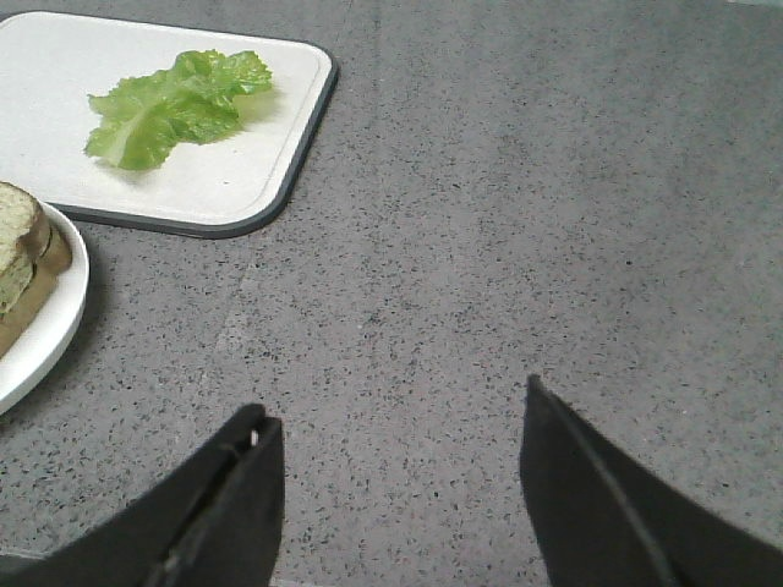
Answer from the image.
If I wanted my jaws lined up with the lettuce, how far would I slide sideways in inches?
left 6.6
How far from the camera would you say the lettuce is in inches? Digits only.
17.2
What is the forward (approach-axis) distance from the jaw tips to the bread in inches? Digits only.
8.3
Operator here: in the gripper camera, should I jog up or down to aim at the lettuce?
up
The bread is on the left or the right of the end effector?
left
